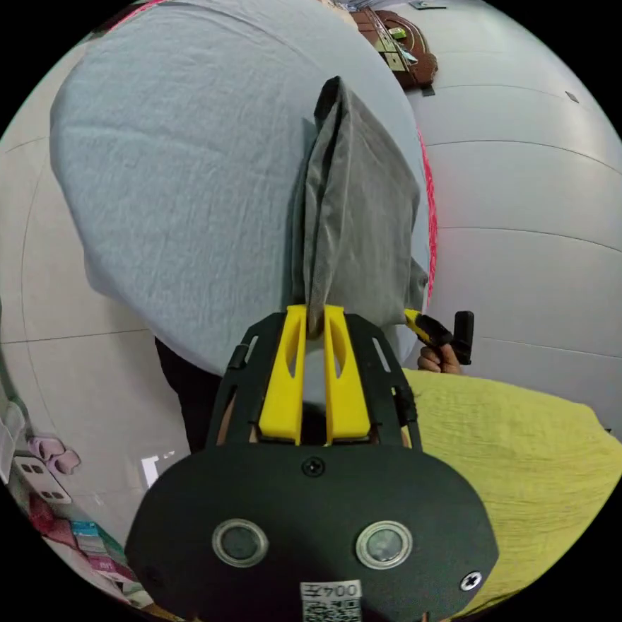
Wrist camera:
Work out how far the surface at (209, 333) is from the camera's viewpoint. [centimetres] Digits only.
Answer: 13.2
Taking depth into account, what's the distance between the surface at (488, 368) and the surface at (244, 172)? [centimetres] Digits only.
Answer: 121.7
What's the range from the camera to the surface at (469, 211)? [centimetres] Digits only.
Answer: 74.0
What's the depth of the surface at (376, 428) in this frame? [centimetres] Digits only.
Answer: 6.0
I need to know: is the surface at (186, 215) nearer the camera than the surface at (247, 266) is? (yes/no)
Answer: yes
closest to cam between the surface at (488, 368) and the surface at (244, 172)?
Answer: surface at (244, 172)
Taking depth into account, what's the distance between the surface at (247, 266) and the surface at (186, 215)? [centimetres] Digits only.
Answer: 6.1
